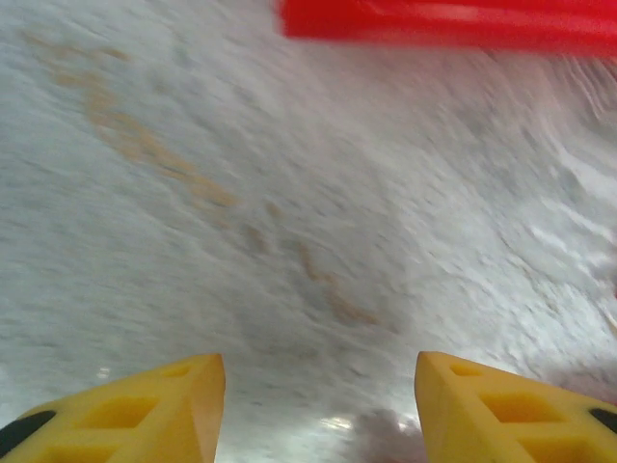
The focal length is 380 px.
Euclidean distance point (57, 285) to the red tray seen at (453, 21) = 11.9 cm.
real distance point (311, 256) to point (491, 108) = 7.1 cm.
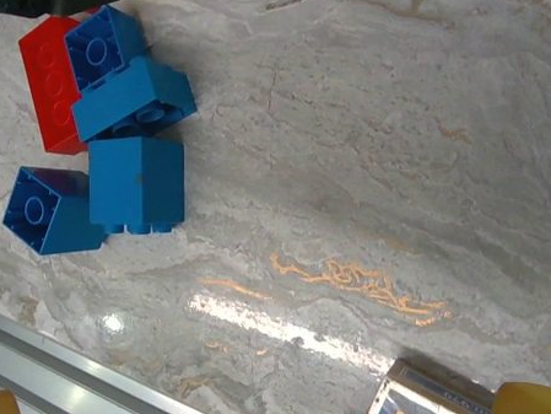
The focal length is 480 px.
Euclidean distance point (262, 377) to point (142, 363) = 7.0 cm.
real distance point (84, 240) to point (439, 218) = 16.8 cm.
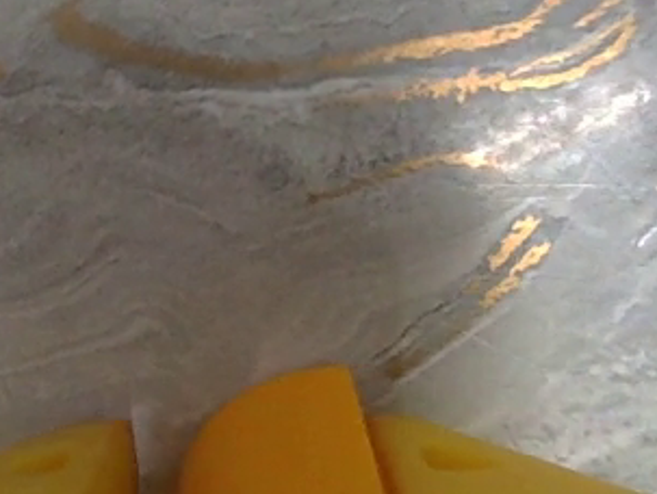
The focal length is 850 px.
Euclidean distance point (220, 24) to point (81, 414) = 4.4 cm.
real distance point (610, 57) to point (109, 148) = 4.8 cm.
